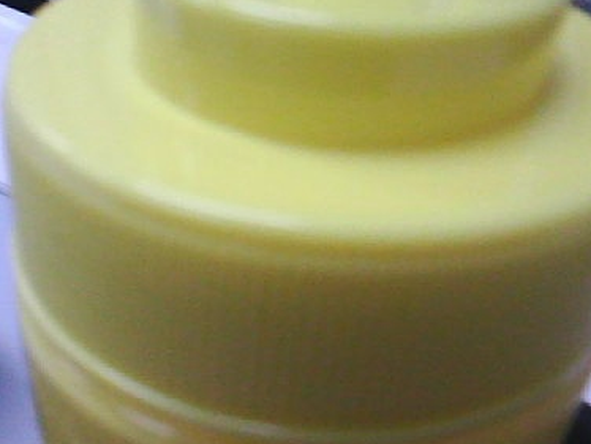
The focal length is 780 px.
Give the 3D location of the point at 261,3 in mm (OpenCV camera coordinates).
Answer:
(-3, -19, 68)

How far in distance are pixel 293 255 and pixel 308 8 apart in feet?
0.072

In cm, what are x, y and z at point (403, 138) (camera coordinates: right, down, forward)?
(1.0, -0.8, 7.2)

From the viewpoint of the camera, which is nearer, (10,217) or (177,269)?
(177,269)

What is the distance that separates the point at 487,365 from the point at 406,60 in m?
0.029

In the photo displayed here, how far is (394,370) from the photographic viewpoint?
0.067 m

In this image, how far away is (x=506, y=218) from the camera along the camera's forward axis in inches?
2.75

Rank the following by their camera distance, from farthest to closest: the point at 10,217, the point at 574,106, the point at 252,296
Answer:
the point at 10,217 > the point at 574,106 > the point at 252,296

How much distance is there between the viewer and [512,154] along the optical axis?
3.11 inches

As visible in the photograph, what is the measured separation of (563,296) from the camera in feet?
0.285

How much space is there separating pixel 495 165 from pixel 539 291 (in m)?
0.013

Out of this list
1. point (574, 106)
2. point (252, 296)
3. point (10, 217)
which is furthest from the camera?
point (10, 217)

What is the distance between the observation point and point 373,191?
0.066 m

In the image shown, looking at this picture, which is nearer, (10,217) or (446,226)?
(446,226)

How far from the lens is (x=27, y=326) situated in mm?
80

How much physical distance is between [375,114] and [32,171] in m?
0.031

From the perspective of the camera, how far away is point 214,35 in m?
0.069

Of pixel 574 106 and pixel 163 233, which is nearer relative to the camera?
pixel 163 233

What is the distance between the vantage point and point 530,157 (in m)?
0.081

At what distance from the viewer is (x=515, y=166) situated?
0.078 metres

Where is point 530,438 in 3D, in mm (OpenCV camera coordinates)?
(26, 24, 88)

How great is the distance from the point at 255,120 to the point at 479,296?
0.082 ft
